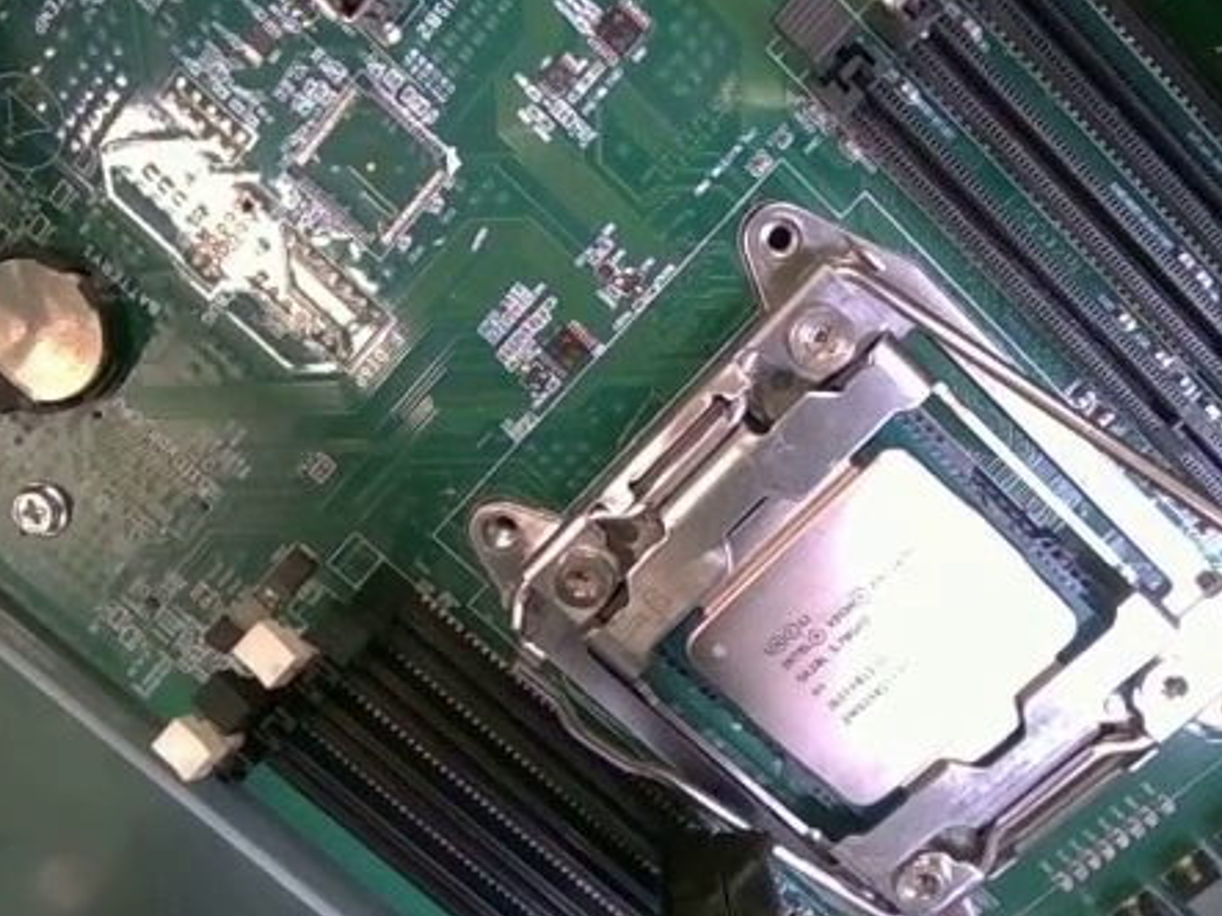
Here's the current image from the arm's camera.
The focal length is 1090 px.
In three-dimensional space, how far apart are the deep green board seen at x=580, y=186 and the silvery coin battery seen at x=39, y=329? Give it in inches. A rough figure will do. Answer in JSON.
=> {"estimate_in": 3}
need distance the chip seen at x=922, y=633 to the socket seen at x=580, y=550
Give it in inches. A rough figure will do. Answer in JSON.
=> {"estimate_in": 2}
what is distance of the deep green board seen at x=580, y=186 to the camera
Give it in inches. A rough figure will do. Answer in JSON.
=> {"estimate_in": 6}
